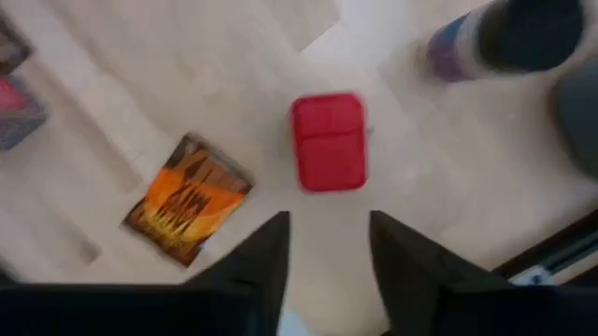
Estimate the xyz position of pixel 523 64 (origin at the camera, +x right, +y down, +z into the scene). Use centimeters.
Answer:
(11.5, -5.4, 15.4)

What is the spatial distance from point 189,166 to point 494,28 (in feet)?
0.791

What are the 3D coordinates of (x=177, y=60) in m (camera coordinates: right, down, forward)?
(-0.108, -0.095, 0.263)

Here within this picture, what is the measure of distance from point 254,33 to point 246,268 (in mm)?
237

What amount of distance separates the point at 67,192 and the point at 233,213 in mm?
165

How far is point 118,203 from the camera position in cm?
29.5

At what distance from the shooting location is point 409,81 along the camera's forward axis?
262 millimetres

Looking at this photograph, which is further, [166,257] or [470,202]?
[166,257]

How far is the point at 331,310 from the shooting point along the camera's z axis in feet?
1.036

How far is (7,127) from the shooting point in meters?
0.244

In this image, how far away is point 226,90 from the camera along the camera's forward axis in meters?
0.268

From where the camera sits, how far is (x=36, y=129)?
0.916 ft

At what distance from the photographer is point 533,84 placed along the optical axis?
25.9cm

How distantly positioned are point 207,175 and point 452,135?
0.729 ft

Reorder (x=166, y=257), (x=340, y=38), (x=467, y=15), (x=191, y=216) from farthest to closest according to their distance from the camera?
(x=166, y=257) → (x=191, y=216) → (x=340, y=38) → (x=467, y=15)

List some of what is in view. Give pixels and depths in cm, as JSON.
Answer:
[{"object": "red tin", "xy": [329, 143], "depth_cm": 19.6}]

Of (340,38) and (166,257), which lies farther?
(166,257)

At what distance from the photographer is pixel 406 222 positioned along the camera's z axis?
11.49 inches
